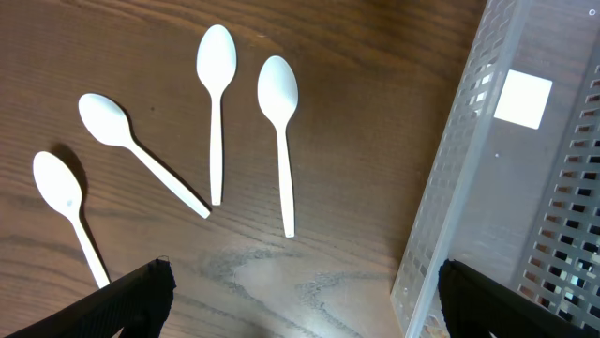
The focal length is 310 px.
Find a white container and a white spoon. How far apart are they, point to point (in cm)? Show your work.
White container: pixel (507, 219), depth ≈ 28.0 cm
White spoon: pixel (217, 59), depth ≈ 28.1 cm
Gap across the image ≈ 30.6 cm
Depth gap = 28.1 − 28.0 = 0.1 cm
Distance = √(gap across the image² + depth gap²) = √(30.6² + 0.1²) = 30.6 cm
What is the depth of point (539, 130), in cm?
27.6
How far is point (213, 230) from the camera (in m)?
0.291
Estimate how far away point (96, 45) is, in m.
0.288
